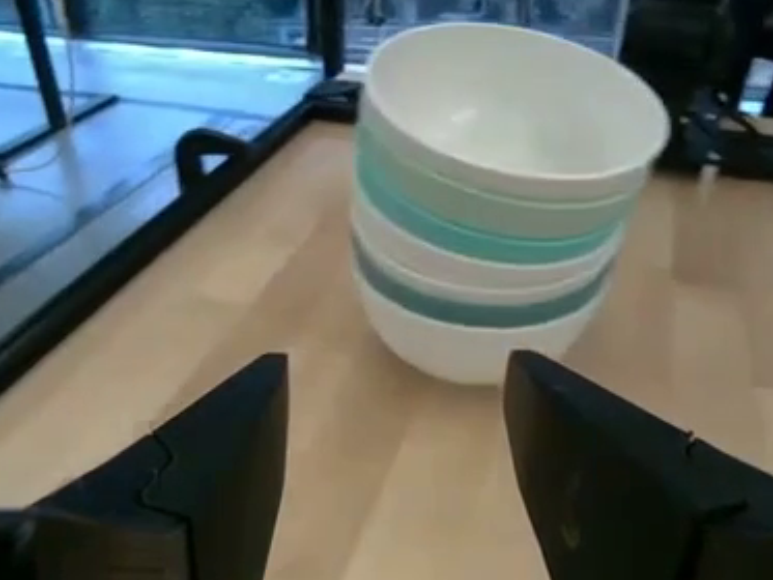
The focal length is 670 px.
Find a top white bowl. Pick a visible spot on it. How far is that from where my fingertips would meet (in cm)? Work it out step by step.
Where the fingertips would meet: at (399, 386), depth ≈ 11.0 cm
Top white bowl: at (500, 106), depth ≈ 38.2 cm
Forward = object depth - fingertip depth = 38.2 - 11.0 = 27.2 cm
Right of the fingertips ≈ 8.3 cm
Down from the fingertips ≈ -11.2 cm
Total distance = sqrt(forward^2 + right^2 + down^2) = sqrt(27.2^2 + 8.3^2 + (-11.2)^2) = 30.6 cm
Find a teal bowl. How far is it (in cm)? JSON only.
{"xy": [504, 214], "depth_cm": 30.5}
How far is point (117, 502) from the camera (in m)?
0.060
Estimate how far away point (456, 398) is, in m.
0.401
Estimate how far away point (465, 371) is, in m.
0.377
